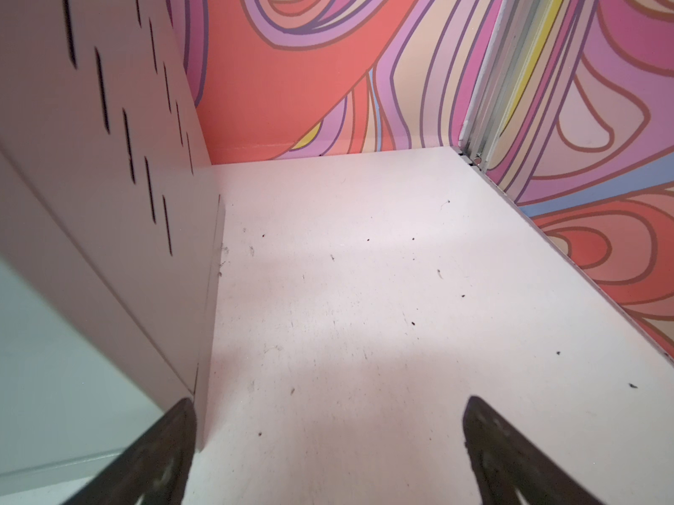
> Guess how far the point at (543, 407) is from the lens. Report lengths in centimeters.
Approximately 17.4 cm.
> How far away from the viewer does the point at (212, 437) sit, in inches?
I'd say 6.1 in.
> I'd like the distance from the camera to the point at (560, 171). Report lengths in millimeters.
Roughly 335 mm from the viewpoint.
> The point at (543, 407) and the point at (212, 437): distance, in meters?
They're about 0.193 m apart.
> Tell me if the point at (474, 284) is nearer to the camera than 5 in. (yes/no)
no
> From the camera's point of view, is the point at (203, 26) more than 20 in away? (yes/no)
no
